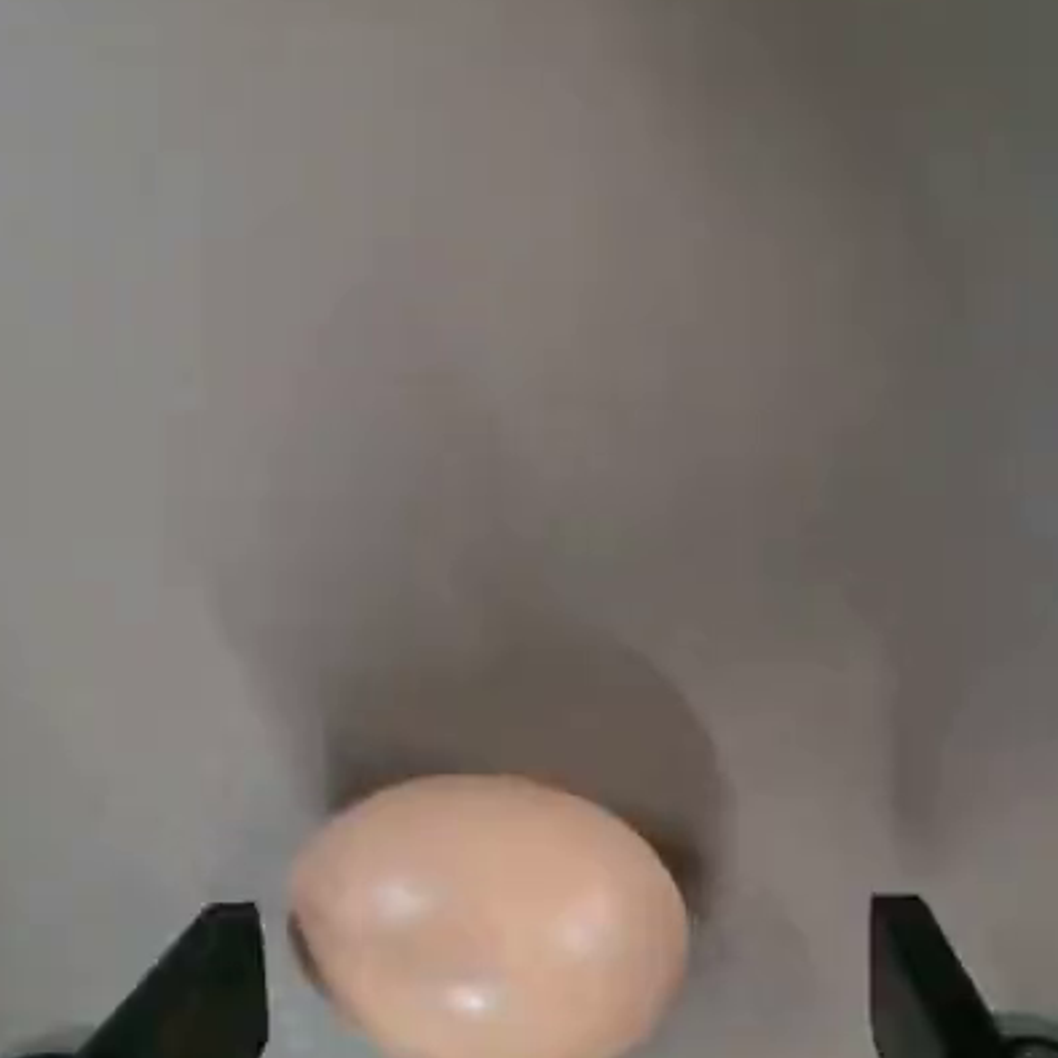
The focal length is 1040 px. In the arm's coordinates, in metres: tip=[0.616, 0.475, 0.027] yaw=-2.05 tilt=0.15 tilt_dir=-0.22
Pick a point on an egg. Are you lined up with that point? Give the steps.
Egg: pixel (488, 920)
Where the gripper would land: (576, 906)
Offset right in the image ~ -0.011 m
Offset up in the image ~ 0.002 m
Image right, in the arm's axes = (cos(yaw), sin(yaw)) = (cos(-2.05), sin(-2.05)) = (-0.461, -0.887)
Image up, in the arm's axes = (-sin(yaw), cos(yaw)) = (0.887, -0.461)
Move = offset right * image right + offset up * image up = -0.011 * (-0.461, -0.887) + 0.002 * (0.887, -0.461) = (0.007, 0.009) m
Goal = tip + move = (0.616, 0.475) + (0.007, 0.009) = (0.623, 0.484) m
Distance to move = sqrt(0.007**2 + 0.009**2) = 0.011 m
Lined up (within 0.02 m)? 0.011 < 0.02, so yes
